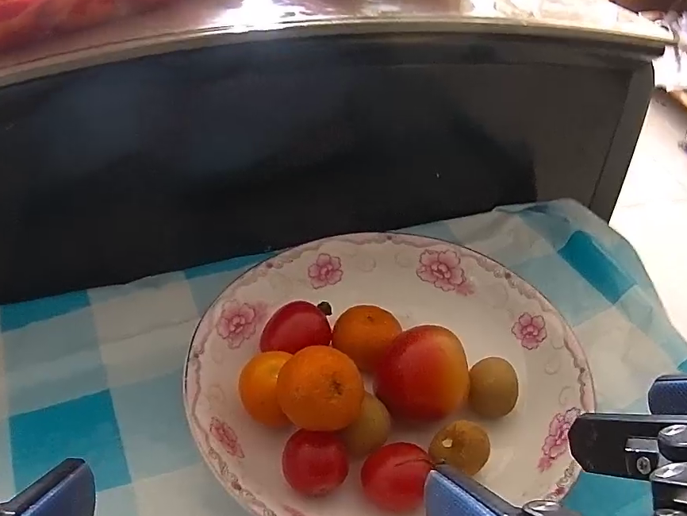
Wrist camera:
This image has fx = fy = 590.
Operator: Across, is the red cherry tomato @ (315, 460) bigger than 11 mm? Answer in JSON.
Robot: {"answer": true}
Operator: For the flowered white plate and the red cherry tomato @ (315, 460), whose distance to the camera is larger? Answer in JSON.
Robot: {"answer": "flowered white plate"}
